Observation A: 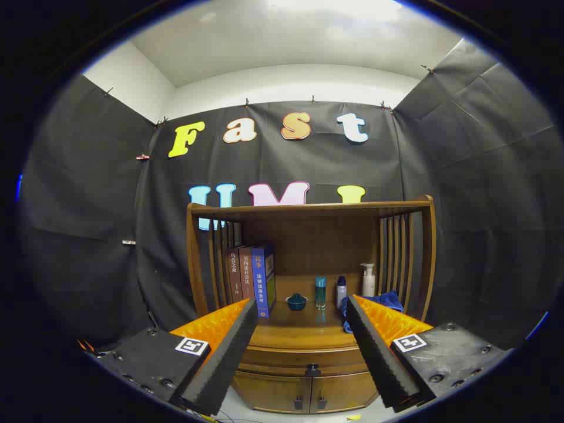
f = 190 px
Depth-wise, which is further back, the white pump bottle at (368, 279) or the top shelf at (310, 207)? the white pump bottle
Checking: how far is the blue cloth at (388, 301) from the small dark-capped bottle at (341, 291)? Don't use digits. one hundred sixty-nine millimetres
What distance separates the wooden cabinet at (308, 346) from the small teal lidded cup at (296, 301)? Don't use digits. two hundred twenty-six millimetres
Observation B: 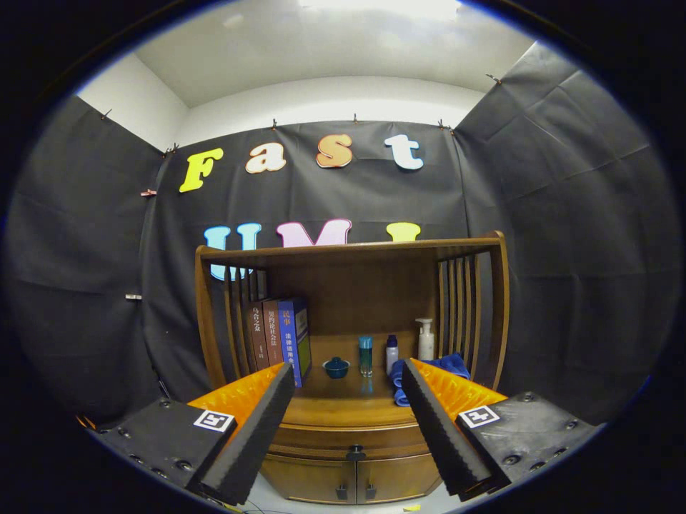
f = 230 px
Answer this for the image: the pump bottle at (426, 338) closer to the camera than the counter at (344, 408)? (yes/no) no
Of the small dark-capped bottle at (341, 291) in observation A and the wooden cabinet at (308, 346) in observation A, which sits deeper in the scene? the small dark-capped bottle
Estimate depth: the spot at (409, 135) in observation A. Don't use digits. one thousand ninety millimetres
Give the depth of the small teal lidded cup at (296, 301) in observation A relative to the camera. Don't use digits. five hundred sixty-six millimetres
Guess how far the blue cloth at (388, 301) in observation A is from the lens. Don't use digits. four hundred twenty-five millimetres
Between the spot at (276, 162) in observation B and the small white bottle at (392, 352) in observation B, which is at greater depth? the spot at (276, 162) in observation B
